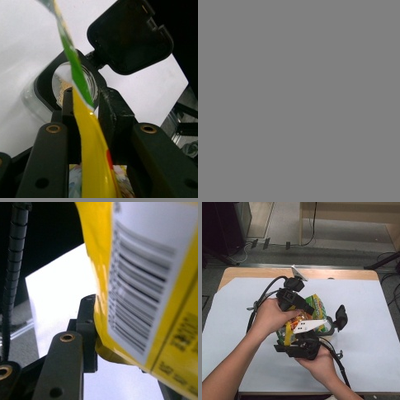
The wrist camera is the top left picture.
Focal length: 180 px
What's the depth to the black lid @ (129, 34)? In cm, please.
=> 18.5 centimeters
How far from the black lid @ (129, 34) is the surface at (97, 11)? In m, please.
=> 0.189 meters
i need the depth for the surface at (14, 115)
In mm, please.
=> 231 millimeters
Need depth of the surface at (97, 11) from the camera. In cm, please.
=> 34.1 centimeters
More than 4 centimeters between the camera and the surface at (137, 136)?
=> yep
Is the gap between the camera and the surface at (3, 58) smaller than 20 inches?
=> yep
